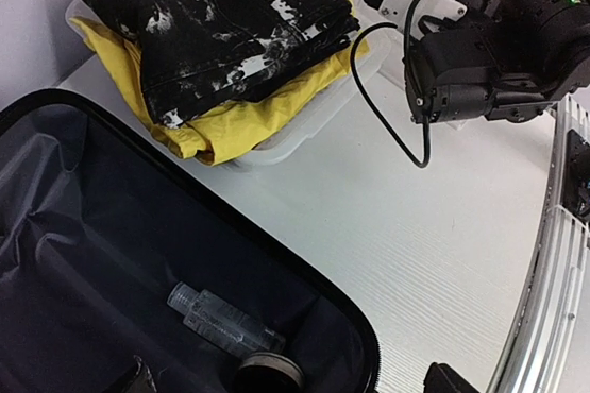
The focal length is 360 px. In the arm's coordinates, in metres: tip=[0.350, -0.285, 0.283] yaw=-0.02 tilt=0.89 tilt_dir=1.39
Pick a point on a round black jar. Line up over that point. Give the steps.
Round black jar: at (269, 378)
Spot straight below the gripper: (240, 366)
Gap right in the image ~ 0.023 m
Gap up in the image ~ -0.011 m
Image right, in the arm's axes = (cos(yaw), sin(yaw)) = (cos(-0.02), sin(-0.02)) = (1.000, -0.020)
Image up, in the arm's axes = (-sin(yaw), cos(yaw)) = (0.020, 1.000)
Move = gap right * image right + gap up * image up = 0.023 * (1.000, -0.020) + (-0.011) * (0.020, 1.000) = (0.023, -0.011) m
Goal = tip + move = (0.350, -0.285) + (0.023, -0.011) = (0.373, -0.296) m
Length of the move = sqrt(0.023**2 + (-0.011)**2) = 0.025 m
Lined up already (within 0.02 m)? 0.025 >= 0.02, so no
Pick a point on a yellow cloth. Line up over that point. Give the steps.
Yellow cloth: at (249, 118)
Spot straight below the gripper: (240, 366)
Gap right in the image ~ -0.007 m (as if seen from straight overhead; perspective puts the point's pixel right of the landing spot)
Gap up in the image ~ 0.207 m
Image right, in the arm's axes = (cos(yaw), sin(yaw)) = (cos(-0.02), sin(-0.02)) = (1.000, -0.020)
Image up, in the arm's axes = (-sin(yaw), cos(yaw)) = (0.020, 1.000)
Move = gap right * image right + gap up * image up = -0.007 * (1.000, -0.020) + 0.207 * (0.020, 1.000) = (-0.003, 0.207) m
Goal = tip + move = (0.350, -0.285) + (-0.003, 0.207) = (0.347, -0.078) m
Length of the move = sqrt((-0.003)**2 + 0.207**2) = 0.207 m
Lined up already (within 0.02 m)? 0.207 >= 0.02, so no
